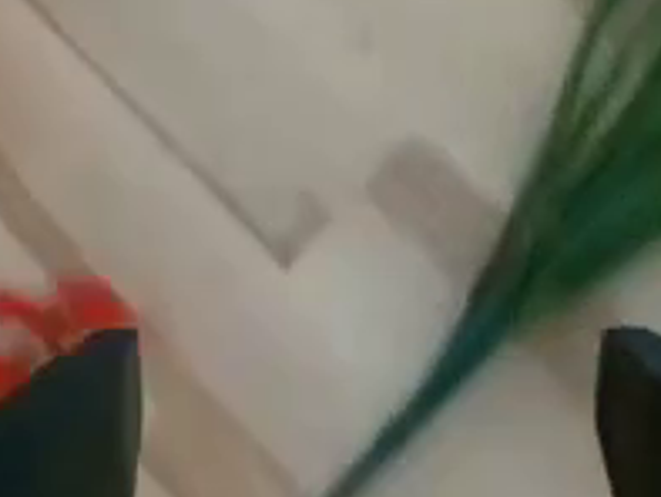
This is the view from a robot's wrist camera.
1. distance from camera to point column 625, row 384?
Its depth is about 0.100 meters.
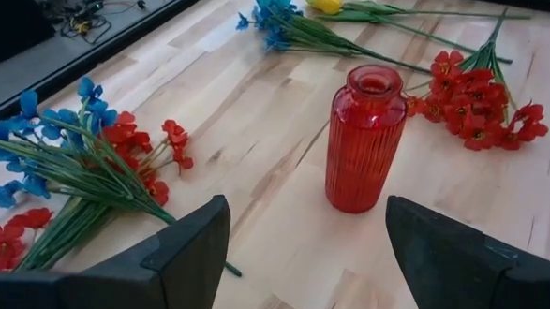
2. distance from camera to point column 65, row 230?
Its depth is about 0.269 meters.
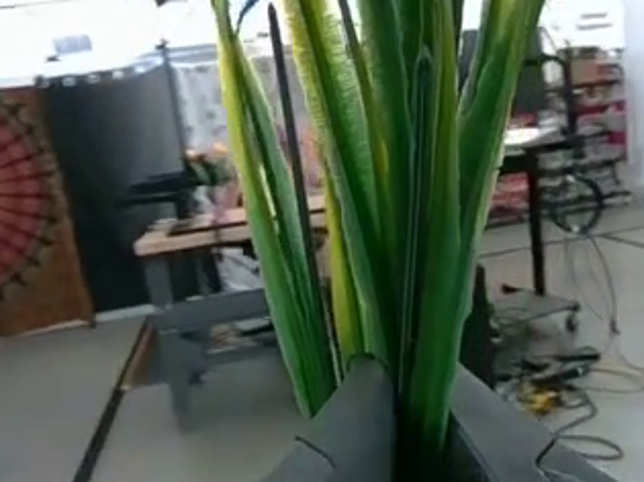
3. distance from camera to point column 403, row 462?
Its depth is about 0.088 meters.
